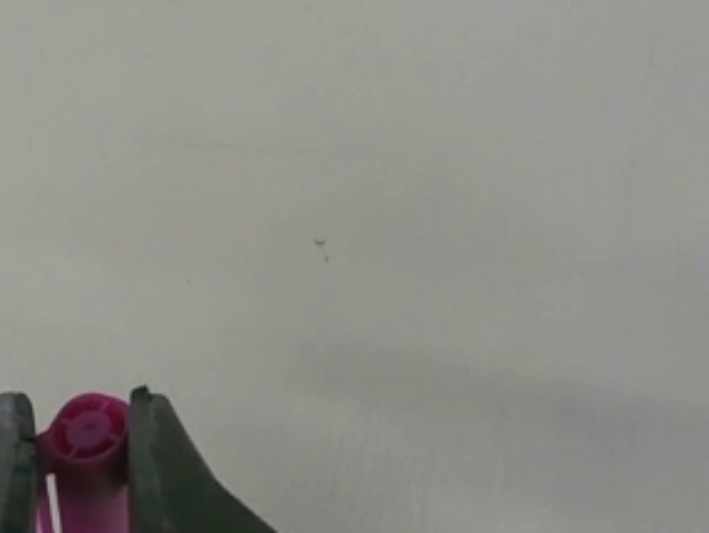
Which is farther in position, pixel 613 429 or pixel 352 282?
pixel 352 282

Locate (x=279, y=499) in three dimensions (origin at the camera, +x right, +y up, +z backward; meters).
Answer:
(-0.029, -0.086, -0.402)

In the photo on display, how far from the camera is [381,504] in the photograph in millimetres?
389

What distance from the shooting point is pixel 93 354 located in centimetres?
44.6

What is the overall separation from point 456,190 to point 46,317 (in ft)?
0.607

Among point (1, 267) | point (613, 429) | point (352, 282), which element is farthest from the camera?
point (1, 267)

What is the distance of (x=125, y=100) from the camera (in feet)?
1.538

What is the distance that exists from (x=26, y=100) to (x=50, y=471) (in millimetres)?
391

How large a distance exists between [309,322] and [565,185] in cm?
10.2

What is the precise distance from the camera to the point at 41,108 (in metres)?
0.486

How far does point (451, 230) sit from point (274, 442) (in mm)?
101

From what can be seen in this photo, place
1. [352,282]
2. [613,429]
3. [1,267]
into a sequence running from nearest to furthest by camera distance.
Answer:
1. [613,429]
2. [352,282]
3. [1,267]

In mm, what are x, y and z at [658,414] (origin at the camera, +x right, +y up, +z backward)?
(91, -47, -366)

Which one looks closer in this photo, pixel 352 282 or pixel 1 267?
pixel 352 282

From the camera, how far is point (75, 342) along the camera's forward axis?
0.451 m

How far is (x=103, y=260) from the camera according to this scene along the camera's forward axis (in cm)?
45.5

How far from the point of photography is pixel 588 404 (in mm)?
373

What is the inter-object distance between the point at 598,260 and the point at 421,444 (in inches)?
3.35

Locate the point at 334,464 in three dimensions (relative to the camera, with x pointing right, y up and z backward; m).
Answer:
(-0.009, -0.072, -0.398)

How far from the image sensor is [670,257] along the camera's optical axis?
37.5cm

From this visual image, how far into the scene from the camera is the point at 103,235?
1.502 feet

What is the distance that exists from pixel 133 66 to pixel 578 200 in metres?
0.201
